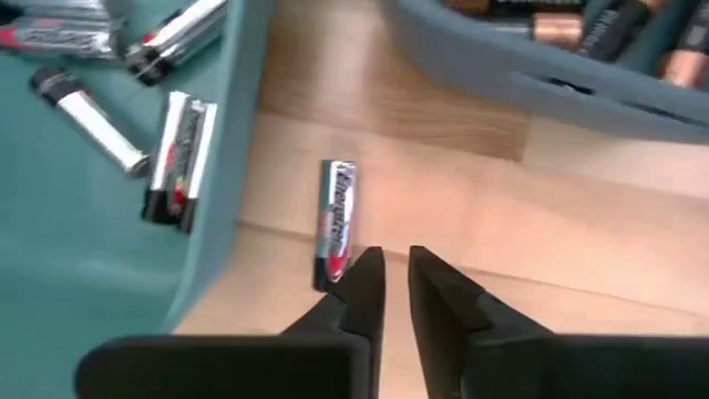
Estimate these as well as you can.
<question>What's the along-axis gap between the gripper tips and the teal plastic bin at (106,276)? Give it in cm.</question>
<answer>3</answer>
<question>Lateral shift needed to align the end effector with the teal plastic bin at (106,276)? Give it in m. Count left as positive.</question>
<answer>+0.11</answer>
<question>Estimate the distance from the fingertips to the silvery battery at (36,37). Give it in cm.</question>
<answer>15</answer>
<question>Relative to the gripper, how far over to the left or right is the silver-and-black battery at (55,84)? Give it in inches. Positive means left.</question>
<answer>+5</answer>
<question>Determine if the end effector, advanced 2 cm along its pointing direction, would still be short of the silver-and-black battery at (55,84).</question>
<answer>yes</answer>
